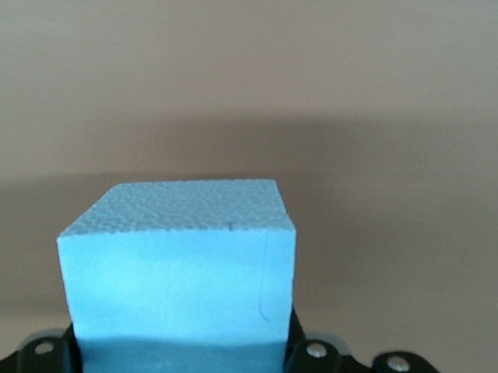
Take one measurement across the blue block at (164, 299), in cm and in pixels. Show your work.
Actual size ≈ 5.8 cm
Edges: (68, 299), (291, 299)
Apparent size = 291 − 68 = 223 px
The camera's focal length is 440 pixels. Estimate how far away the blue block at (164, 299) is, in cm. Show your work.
Distance from the camera = focal length × actual size / apparent size = 440 × 5.8 / 223 = 11.4 cm
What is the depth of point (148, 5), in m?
0.209
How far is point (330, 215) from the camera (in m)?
0.239
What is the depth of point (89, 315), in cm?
11.6
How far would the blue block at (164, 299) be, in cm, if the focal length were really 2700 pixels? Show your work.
Distance from the camera = focal length × actual size / apparent size = 2700 × 5.8 / 223 = 70.2 cm
